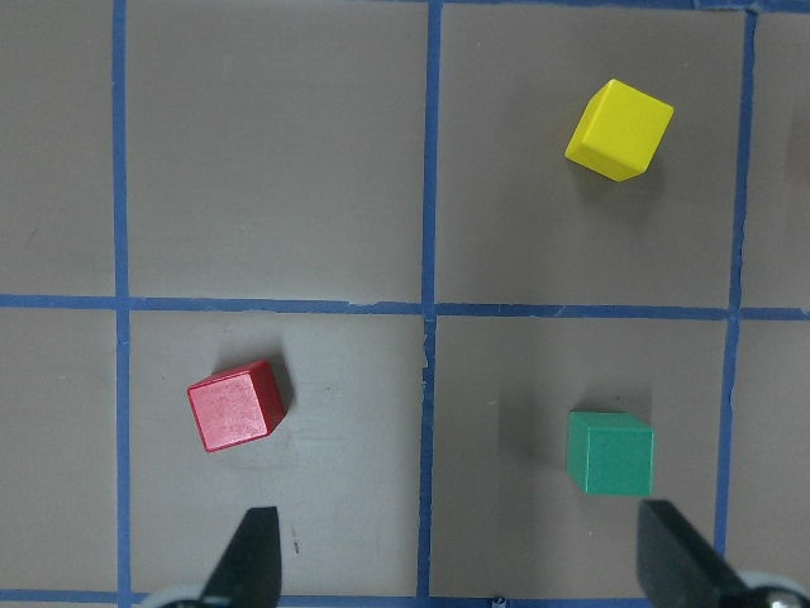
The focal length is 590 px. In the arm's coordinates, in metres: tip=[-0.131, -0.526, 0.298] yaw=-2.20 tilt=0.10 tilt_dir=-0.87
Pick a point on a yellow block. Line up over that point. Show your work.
Yellow block: pixel (618, 131)
Going straight down, the gripper lands at: (418, 372)
Gap right in the image ≈ 0.141 m
Gap up in the image ≈ 0.172 m
Image right, in the arm's axes = (cos(yaw), sin(yaw)) = (cos(-2.20), sin(-2.20)) = (-0.589, -0.808)
Image up, in the arm's axes = (-sin(yaw), cos(yaw)) = (0.808, -0.589)
Move = gap right × image right + gap up × image up = 0.141 × (-0.589, -0.808) + 0.172 × (0.808, -0.589) = (0.056, -0.215) m
New position = tip + move = (-0.131, -0.526) + (0.056, -0.215) = (-0.075, -0.741) m
Distance to move = √(0.056² + (-0.215)²) = 0.222 m
Lined up before the move (within 0.02 m)? 0.222 ≥ 0.02, so no
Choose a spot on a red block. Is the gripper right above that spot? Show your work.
Red block: pixel (236, 405)
Going straight down, the gripper lands at: (418, 372)
Gap right in the image ≈ -0.132 m
Gap up in the image ≈ -0.014 m
Image right, in the arm's axes = (cos(yaw), sin(yaw)) = (cos(-2.20), sin(-2.20)) = (-0.589, -0.808)
Image up, in the arm's axes = (-sin(yaw), cos(yaw)) = (0.808, -0.589)
Move = gap right × image right + gap up × image up = -0.132 × (-0.589, -0.808) + (-0.014) × (0.808, -0.589) = (0.066, 0.115) m
New position = tip + move = (-0.131, -0.526) + (0.066, 0.115) = (-0.065, -0.411) m
Distance to move = √(0.066² + 0.115²) = 0.133 m
Lined up (within 0.02 m)? 0.133 ≥ 0.02, so no
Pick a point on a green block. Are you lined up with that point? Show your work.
Green block: pixel (610, 452)
Going straight down, the gripper lands at: (418, 372)
Gap right in the image ≈ 0.135 m
Gap up in the image ≈ -0.055 m
Image right, in the arm's axes = (cos(yaw), sin(yaw)) = (cos(-2.20), sin(-2.20)) = (-0.589, -0.808)
Image up, in the arm's axes = (-sin(yaw), cos(yaw)) = (0.808, -0.589)
Move = gap right × image right + gap up × image up = 0.135 × (-0.589, -0.808) + (-0.055) × (0.808, -0.589) = (-0.124, -0.077) m
New position = tip + move = (-0.131, -0.526) + (-0.124, -0.077) = (-0.255, -0.603) m
Distance to move = √((-0.124)² + (-0.077)²) = 0.146 m
Lined up (within 0.02 m)? 0.146 ≥ 0.02, so no
